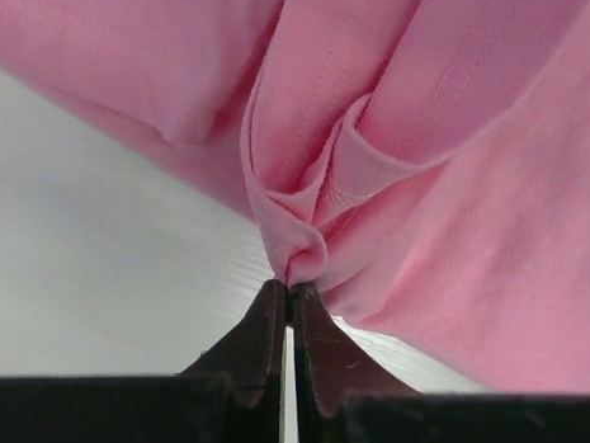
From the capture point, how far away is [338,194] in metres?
0.147

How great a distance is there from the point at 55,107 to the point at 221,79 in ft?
0.196

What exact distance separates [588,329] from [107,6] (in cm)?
19.8

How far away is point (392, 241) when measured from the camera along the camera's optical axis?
0.161m

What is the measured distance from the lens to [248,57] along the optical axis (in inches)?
5.98

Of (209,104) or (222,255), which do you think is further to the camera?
(222,255)

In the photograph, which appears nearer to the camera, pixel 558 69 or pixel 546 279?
pixel 558 69

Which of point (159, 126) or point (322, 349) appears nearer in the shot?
point (322, 349)

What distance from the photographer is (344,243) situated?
0.154m

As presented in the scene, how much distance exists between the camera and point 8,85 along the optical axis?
0.536 feet

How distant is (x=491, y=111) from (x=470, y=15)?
1.11 inches

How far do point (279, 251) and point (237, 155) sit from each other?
1.47 inches

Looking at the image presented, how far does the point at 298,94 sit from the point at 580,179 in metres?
0.098

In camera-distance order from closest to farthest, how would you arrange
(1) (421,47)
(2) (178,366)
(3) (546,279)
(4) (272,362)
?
1. (4) (272,362)
2. (1) (421,47)
3. (3) (546,279)
4. (2) (178,366)

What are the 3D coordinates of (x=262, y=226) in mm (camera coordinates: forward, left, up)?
(155, 10, -2)

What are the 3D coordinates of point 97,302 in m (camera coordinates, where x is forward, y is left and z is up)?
(0.192, 0.078, -0.032)

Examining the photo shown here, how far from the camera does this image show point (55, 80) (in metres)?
0.160

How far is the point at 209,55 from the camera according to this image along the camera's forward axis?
0.152m

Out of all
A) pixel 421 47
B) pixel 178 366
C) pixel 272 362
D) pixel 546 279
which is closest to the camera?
pixel 272 362

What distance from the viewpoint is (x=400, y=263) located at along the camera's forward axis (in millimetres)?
166

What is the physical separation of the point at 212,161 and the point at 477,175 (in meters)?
0.089

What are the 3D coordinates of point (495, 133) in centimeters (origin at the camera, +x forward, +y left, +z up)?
(15.8, -6.4, 2.8)

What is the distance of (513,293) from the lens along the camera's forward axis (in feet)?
0.571
